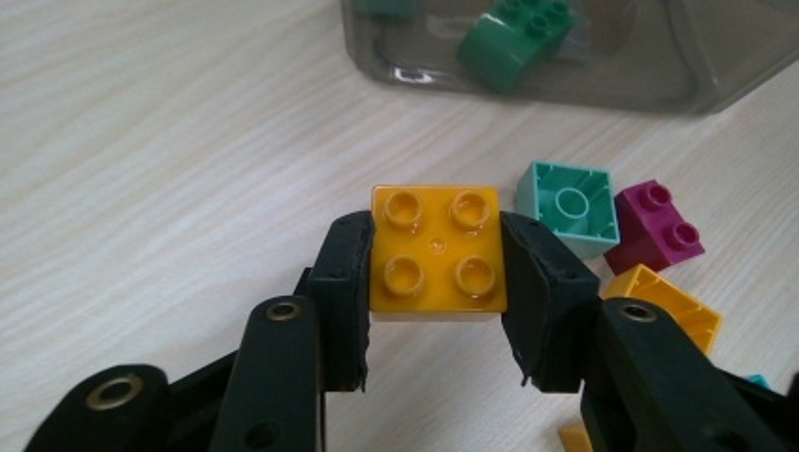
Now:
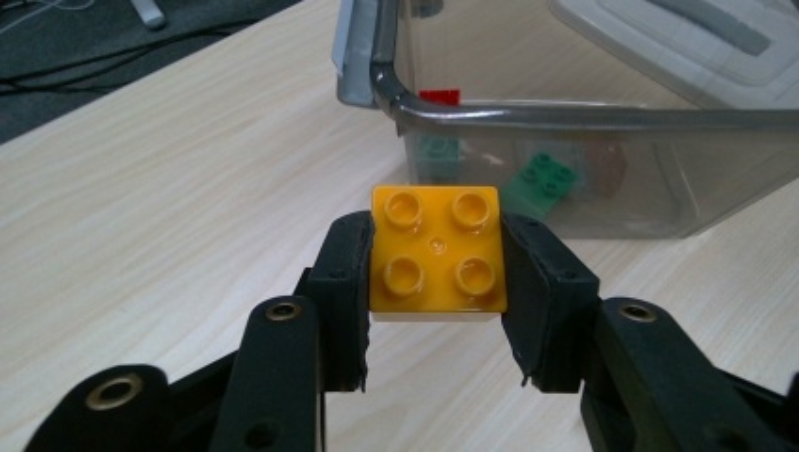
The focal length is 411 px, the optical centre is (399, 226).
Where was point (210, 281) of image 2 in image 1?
[23, 119]
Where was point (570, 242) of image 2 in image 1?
[555, 112]
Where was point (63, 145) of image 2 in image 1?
out of view
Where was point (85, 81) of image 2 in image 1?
out of view
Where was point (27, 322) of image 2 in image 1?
out of view
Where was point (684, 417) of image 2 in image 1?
on the gripper
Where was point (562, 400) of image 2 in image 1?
hidden
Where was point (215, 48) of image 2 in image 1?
out of view
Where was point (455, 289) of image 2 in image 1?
moved
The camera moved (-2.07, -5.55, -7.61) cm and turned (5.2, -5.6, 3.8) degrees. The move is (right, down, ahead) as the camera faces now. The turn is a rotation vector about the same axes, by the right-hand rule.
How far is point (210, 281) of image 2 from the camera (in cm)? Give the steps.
Same point in image 1: (23, 119)
Lens distortion: small
Without the rotation = (23, 119) rotated by (-5.2, 5.6, -3.8) degrees = (92, 186)
Parallax in x = 92 - 210 = -118 px
Pixels from centre = 92 - 399 = -307 px
Depth = (focal length * move right - pixels from centre * move ahead) / parallax = (411 * (-2.07) - (-307) * (-7.61)) / (-118) = (-850.77 - 2336.27) / (-118) = -3187.04 / (-118) = 27.0 cm
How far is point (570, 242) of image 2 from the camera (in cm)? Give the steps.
Same point in image 1: (555, 112)
Lens distortion: small
Without the rotation = (555, 112) rotated by (-5.2, 5.6, -3.8) degrees = (592, 136)
Parallax in y = 136 - 242 = -106 px
Pixels from centre = 136 - 226 = -90 px
Depth = (focal length * move down - pixels from centre * move ahead) / parallax = (411 * (-5.55) - (-90) * (-7.61)) / (-106) = (-2281.05 - 684.9) / (-106) = -2965.95 / (-106) = 28.0 cm
